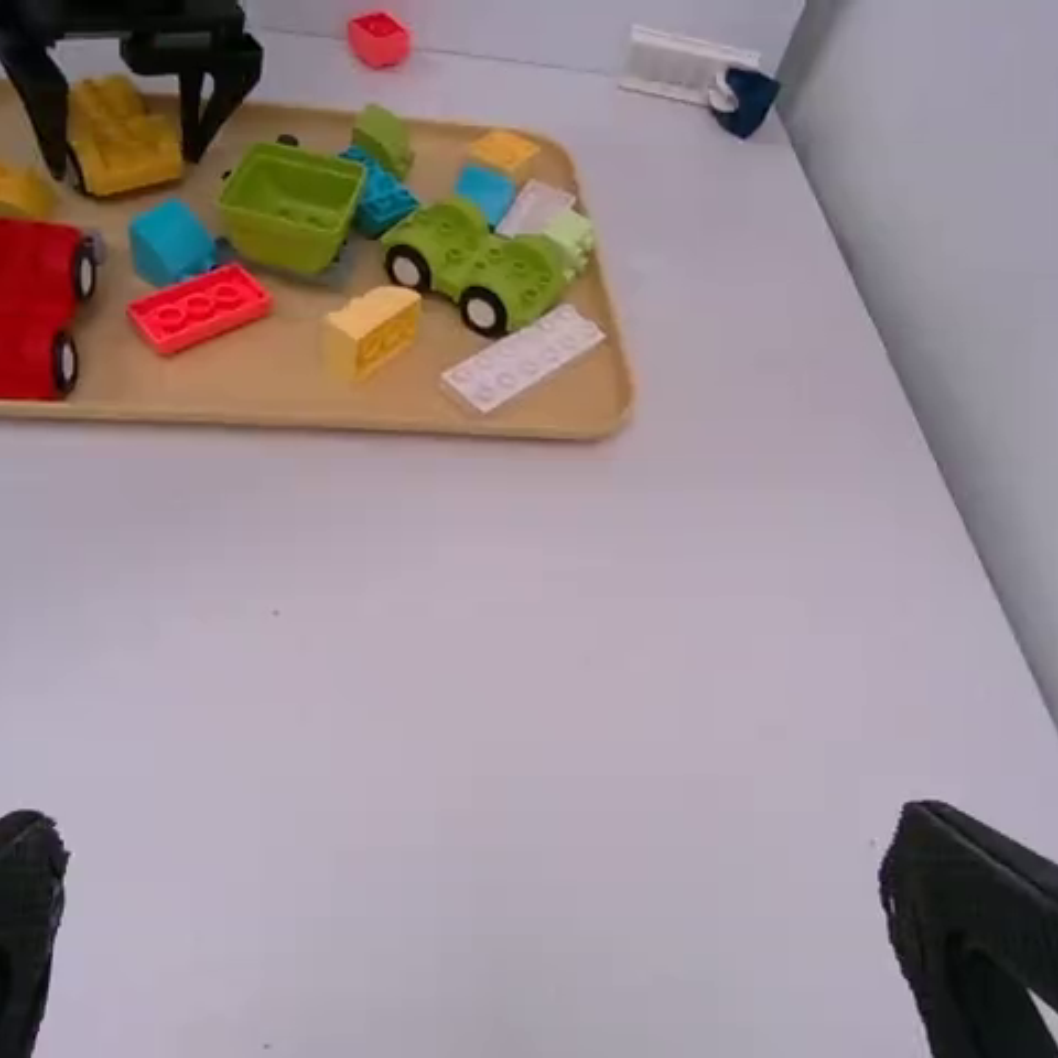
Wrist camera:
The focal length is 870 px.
Question: Is the horizontal gap from the blue block at pixel 170,243 to the right edge bigger than half the image width?
Answer: yes

Question: If a detector's box for the blue block at pixel 170,243 landed squarely on the green car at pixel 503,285, is the box displaced to the right or left of where it belongs?
Answer: right

Question: If the image were flipped top to bottom before planning, on which side, right or left, would the tray at pixel 258,375 appear?
Answer: left

